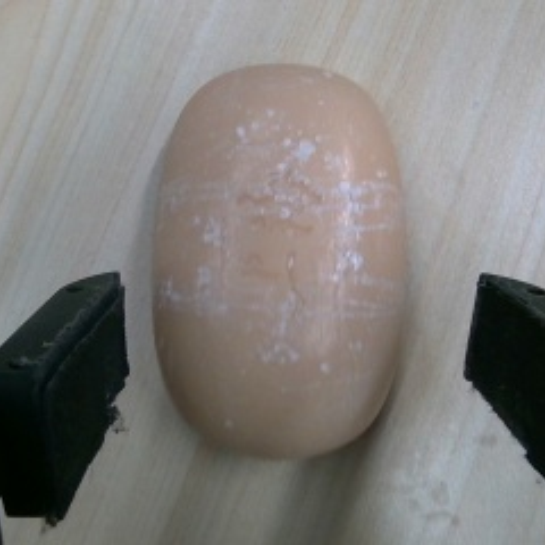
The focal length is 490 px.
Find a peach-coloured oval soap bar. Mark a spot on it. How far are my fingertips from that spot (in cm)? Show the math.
Where the fingertips would meet: pixel (296, 305), depth: about 11.4 cm
Peach-coloured oval soap bar: pixel (280, 257), depth: about 10.4 cm
Ahead = object depth - fingertip depth = 10.4 - 11.4 = -1.0 cm
Right of the fingertips: about -0.4 cm
Down from the fingertips: about -1.1 cm
Straight-line distance = sqrt(ahead^2 + right^2 + down^2) = sqrt((-1.0)^2 + (-0.4)^2 + (-1.1)^2) = 1.5 cm
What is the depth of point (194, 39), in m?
0.14
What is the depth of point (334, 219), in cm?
10.5
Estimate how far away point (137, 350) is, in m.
0.13
